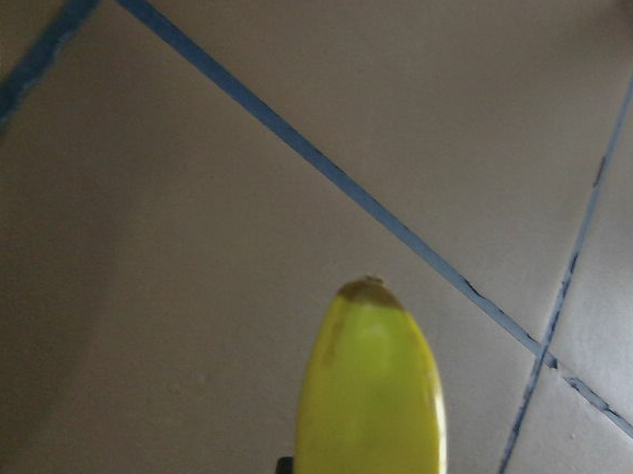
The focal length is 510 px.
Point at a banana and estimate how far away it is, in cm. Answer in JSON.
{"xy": [371, 402], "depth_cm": 12.7}
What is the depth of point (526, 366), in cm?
41.3
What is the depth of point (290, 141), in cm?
29.0
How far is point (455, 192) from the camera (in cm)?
36.6
